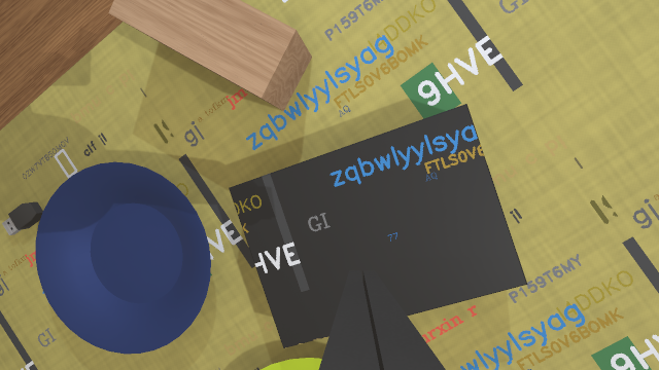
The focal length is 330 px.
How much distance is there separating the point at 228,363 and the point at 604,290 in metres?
0.268

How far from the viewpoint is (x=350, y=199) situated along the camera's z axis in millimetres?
198

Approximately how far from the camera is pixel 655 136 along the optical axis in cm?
20.4

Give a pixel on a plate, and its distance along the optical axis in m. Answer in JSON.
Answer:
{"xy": [123, 258], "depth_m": 0.257}

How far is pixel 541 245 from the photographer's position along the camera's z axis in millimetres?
217

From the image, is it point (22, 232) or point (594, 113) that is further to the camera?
point (22, 232)

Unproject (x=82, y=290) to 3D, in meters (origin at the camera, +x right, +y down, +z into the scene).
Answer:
(-0.192, 0.082, 0.256)

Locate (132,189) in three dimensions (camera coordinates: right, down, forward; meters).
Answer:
(-0.147, 0.003, 0.245)

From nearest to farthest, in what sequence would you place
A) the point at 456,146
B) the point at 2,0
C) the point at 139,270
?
the point at 456,146 < the point at 139,270 < the point at 2,0

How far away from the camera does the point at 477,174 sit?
0.187 m

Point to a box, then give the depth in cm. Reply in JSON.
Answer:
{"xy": [381, 222], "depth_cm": 19.6}

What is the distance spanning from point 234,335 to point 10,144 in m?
0.241

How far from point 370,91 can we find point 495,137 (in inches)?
3.48

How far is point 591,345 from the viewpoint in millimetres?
216

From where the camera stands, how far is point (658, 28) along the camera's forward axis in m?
0.200

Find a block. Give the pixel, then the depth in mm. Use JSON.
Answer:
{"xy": [226, 41], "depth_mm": 191}

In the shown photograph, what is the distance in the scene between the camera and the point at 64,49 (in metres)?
0.959

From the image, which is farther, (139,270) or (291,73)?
(139,270)

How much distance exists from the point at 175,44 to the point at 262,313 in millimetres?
192

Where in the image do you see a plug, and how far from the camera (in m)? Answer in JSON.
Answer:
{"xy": [23, 217], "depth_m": 0.261}

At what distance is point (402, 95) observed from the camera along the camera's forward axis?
0.735 ft
